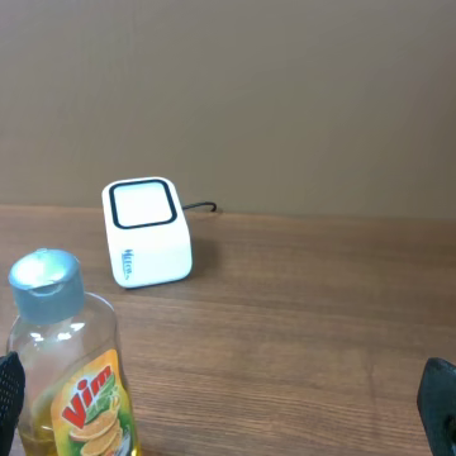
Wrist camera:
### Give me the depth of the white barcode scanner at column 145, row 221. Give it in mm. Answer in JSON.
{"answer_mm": 465}

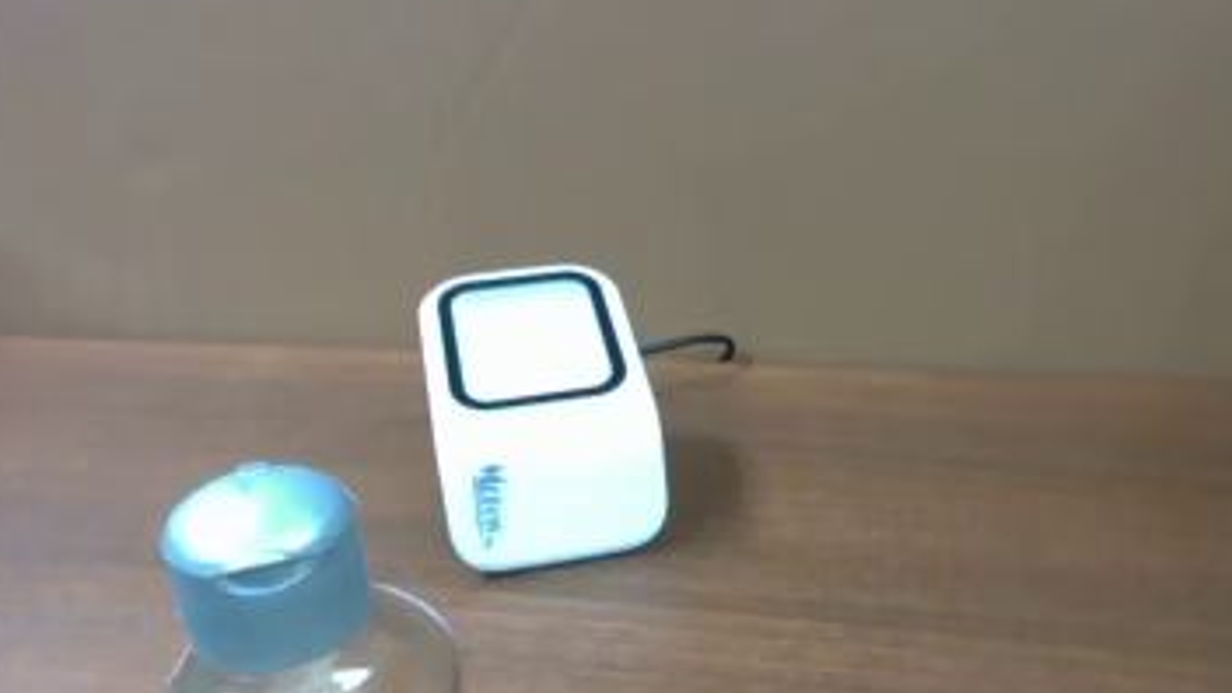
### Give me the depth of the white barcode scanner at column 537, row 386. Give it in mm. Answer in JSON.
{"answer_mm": 464}

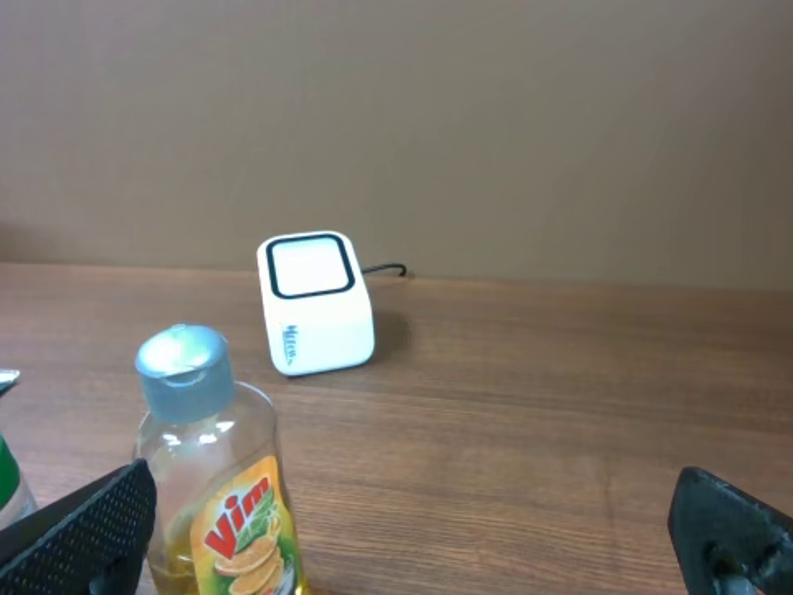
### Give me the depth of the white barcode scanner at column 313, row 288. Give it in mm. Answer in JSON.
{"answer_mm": 465}

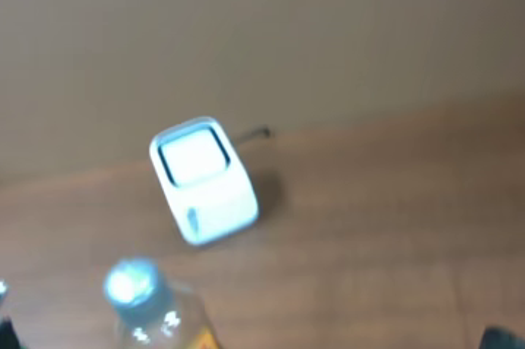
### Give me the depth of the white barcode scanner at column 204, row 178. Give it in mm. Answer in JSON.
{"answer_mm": 520}

